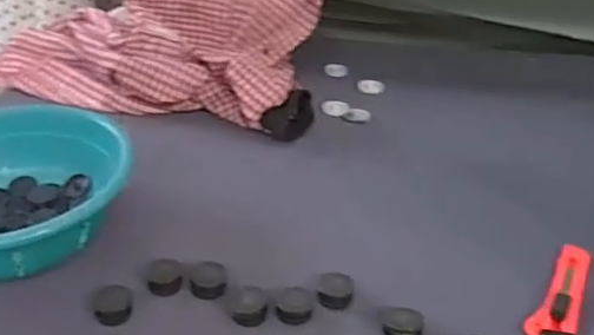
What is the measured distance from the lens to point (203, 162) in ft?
2.704

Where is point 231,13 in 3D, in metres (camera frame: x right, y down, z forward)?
(-0.095, -0.221, 0.974)

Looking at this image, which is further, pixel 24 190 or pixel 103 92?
pixel 103 92

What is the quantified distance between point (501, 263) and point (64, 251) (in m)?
0.422

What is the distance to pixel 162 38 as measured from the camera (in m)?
0.951

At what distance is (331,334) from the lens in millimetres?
620

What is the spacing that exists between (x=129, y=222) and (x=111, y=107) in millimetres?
279

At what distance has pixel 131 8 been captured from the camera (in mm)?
952

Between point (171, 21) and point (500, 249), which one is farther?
point (171, 21)

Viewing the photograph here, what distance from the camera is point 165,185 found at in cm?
78.2

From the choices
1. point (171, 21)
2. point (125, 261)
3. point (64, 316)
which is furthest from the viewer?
point (171, 21)

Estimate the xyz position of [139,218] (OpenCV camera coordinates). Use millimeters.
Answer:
(-171, 55, 742)

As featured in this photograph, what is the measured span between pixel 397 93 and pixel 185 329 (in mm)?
532

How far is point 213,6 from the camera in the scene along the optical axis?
0.974 metres

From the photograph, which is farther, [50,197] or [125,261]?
[50,197]

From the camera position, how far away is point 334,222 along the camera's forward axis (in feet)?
2.407

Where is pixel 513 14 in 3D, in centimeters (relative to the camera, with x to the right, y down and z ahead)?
(32.2, -23.2, 106.9)

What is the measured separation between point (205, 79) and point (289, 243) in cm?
31.1

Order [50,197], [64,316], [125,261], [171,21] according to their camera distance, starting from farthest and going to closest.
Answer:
1. [171,21]
2. [50,197]
3. [125,261]
4. [64,316]

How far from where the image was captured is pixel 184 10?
971mm

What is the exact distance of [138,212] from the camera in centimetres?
74.9

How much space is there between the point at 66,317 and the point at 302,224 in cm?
25.1

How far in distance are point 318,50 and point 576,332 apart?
0.615 m
